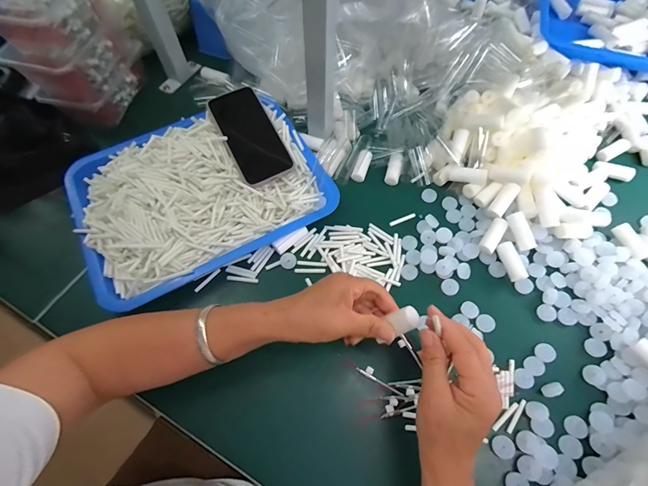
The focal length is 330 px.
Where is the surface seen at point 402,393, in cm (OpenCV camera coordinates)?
(8.8, 16.7, 36.3)

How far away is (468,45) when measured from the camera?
52.2cm

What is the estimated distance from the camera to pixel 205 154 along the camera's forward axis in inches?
18.25

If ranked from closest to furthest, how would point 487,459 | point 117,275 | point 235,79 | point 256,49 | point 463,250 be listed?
point 487,459, point 117,275, point 463,250, point 256,49, point 235,79

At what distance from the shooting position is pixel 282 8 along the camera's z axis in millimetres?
473

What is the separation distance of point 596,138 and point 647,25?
9.88 inches

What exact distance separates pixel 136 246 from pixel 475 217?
45.4 cm

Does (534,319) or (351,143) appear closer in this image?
(534,319)

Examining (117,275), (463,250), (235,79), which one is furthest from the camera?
(235,79)

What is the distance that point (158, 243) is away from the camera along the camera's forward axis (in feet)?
1.325

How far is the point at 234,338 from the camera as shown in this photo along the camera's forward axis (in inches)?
12.33

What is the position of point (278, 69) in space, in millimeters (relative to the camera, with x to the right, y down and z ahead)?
(-68, -263, 492)

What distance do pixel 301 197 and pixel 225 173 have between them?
11.5cm

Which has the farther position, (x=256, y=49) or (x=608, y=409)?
(x=256, y=49)

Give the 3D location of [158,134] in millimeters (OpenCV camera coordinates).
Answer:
(-245, -161, 481)

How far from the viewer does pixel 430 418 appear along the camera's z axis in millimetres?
271

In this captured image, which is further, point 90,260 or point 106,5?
point 106,5

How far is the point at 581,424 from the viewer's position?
351 millimetres

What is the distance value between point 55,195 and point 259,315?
381mm

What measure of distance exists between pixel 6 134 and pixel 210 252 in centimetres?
35.0

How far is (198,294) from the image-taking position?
41.6 cm

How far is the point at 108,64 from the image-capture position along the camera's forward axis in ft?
1.624

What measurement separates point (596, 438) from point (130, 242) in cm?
56.2
